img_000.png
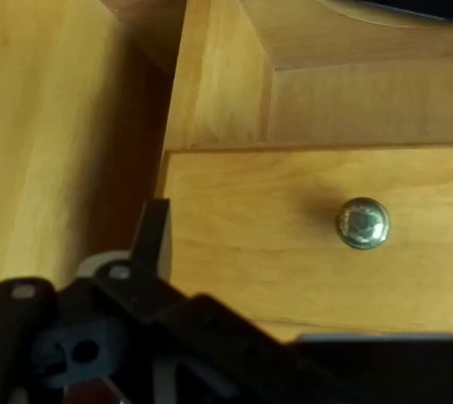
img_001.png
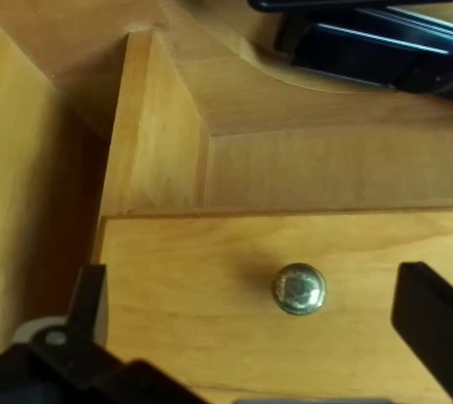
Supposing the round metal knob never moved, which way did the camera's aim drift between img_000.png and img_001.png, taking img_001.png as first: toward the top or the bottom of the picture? The bottom
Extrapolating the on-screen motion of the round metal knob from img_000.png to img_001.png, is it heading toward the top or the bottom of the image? The bottom
